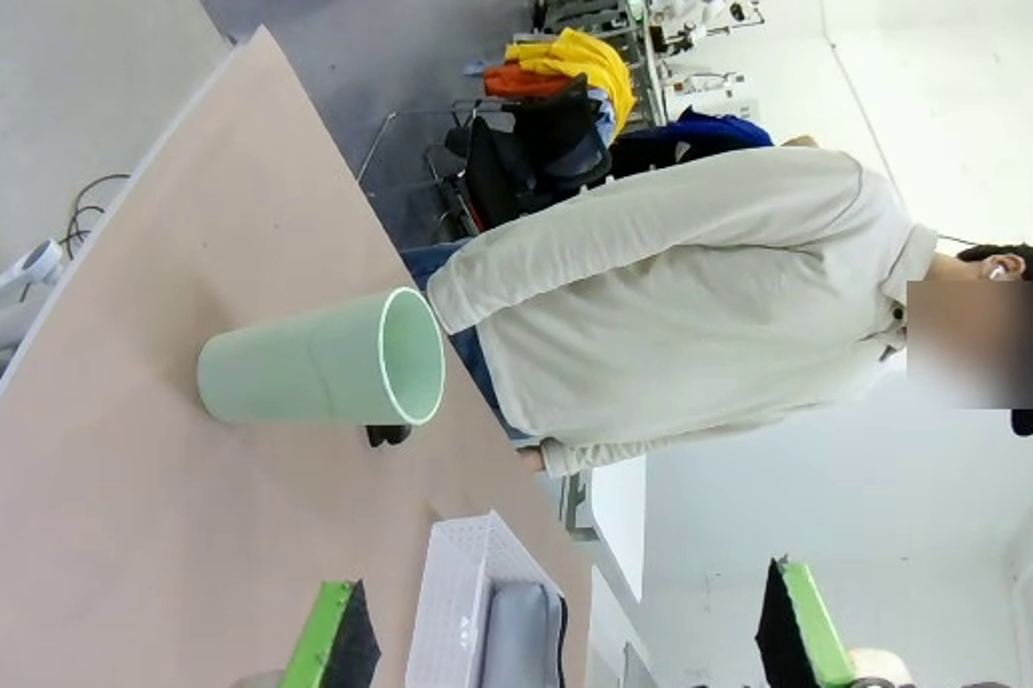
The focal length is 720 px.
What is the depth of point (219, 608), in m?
0.470
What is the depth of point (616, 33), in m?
4.851
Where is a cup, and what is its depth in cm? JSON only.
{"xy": [354, 362], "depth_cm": 42.2}
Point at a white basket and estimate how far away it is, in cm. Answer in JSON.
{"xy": [474, 552], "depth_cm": 76.7}
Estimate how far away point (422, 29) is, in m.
3.088
